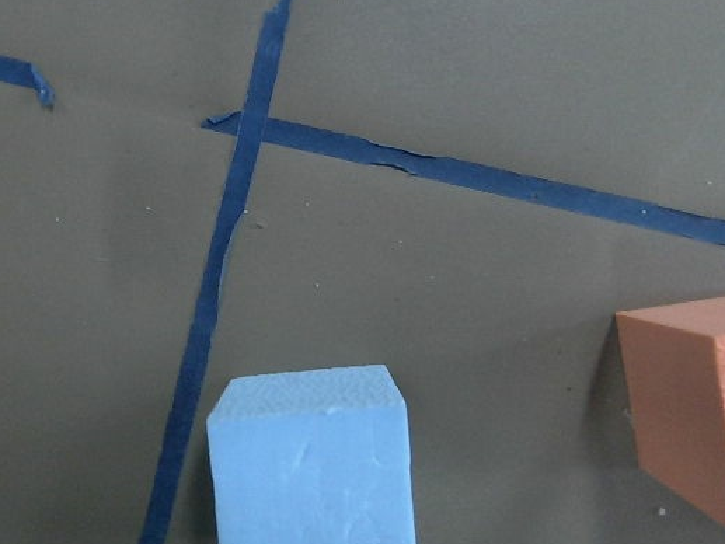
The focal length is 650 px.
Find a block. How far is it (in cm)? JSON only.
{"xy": [307, 445], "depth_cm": 19.0}
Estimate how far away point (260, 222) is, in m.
0.25
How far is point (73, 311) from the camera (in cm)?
25.1
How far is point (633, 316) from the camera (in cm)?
23.6
